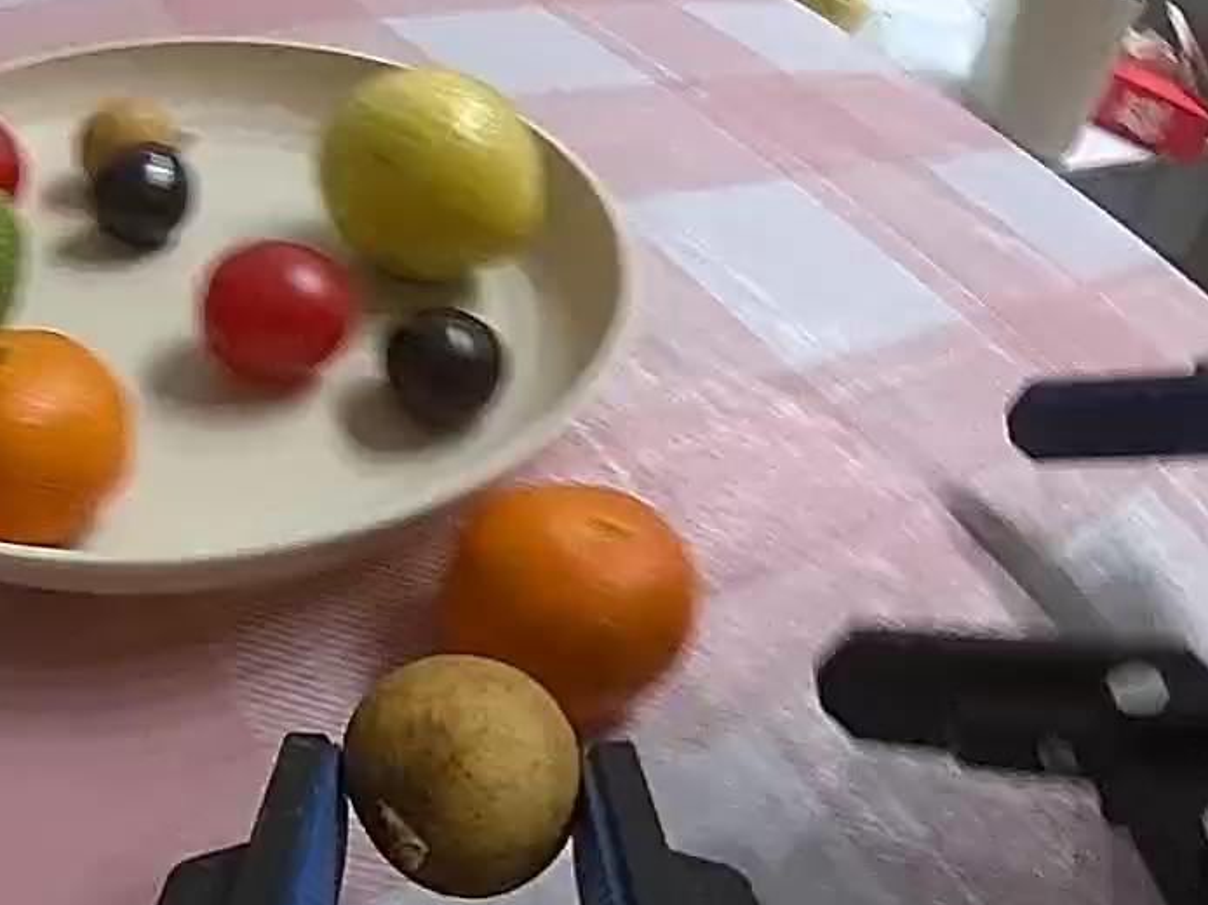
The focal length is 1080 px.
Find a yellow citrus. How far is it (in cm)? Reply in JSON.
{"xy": [429, 173], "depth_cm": 21.6}
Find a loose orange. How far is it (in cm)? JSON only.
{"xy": [568, 578], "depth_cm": 15.5}
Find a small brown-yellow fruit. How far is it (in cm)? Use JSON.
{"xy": [463, 773], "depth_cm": 10.9}
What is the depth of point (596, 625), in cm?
15.3
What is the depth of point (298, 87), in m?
0.285
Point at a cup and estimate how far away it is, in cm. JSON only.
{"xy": [1055, 47], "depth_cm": 56.0}
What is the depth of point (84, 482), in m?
0.166
